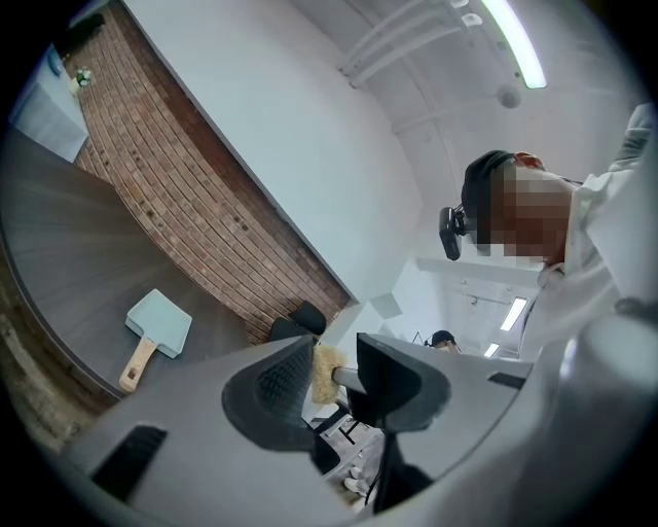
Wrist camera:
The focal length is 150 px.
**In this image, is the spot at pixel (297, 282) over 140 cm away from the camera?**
no

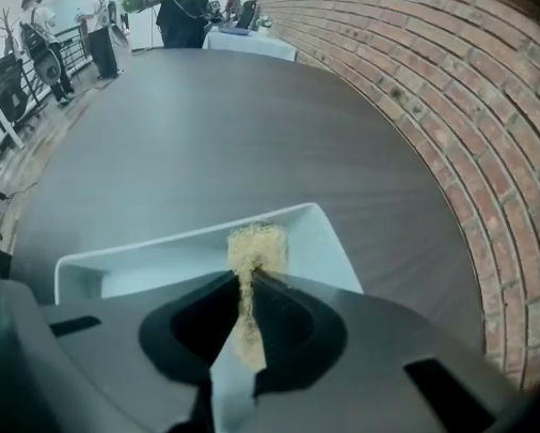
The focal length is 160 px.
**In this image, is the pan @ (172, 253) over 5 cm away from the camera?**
yes

